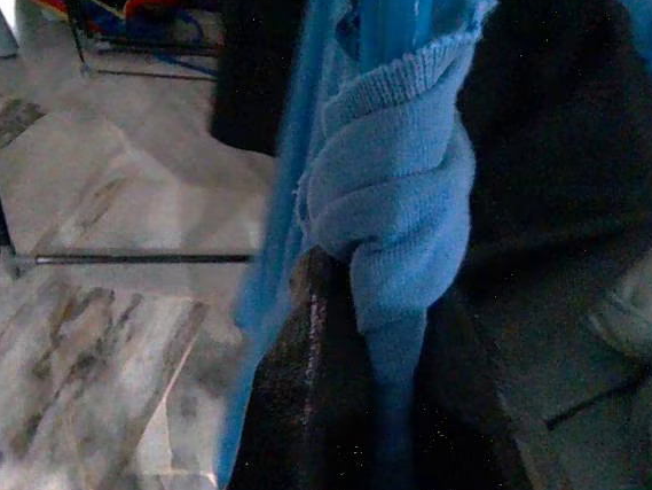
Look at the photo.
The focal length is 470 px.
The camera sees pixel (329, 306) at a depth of 6.4 cm.
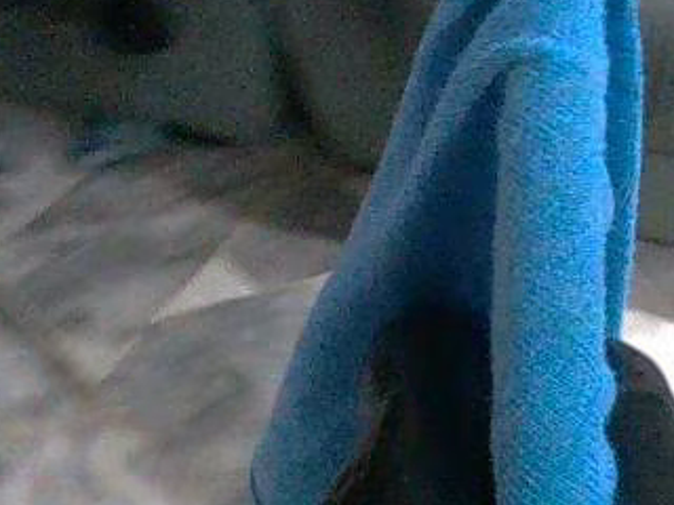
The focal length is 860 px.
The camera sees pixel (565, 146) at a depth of 6.7 cm.
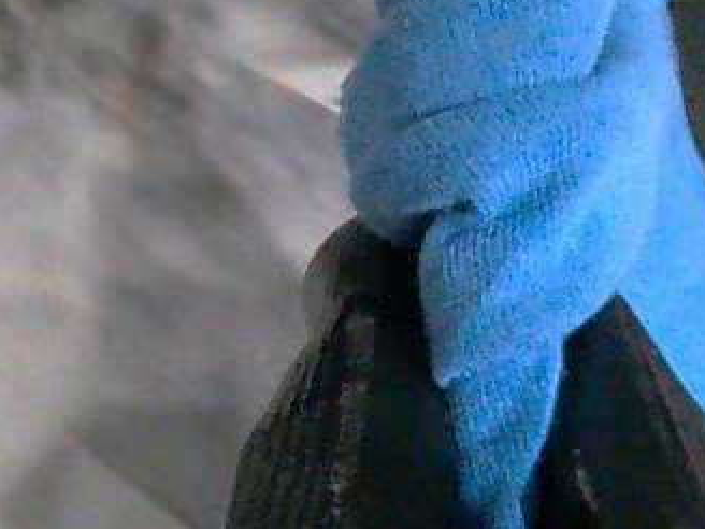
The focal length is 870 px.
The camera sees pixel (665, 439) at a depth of 6.2 cm.
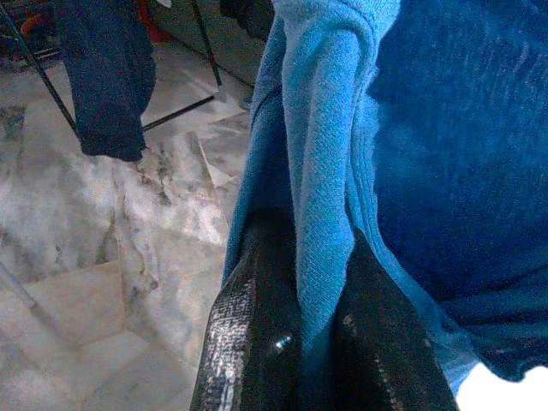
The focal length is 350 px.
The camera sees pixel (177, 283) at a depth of 89.3 cm.
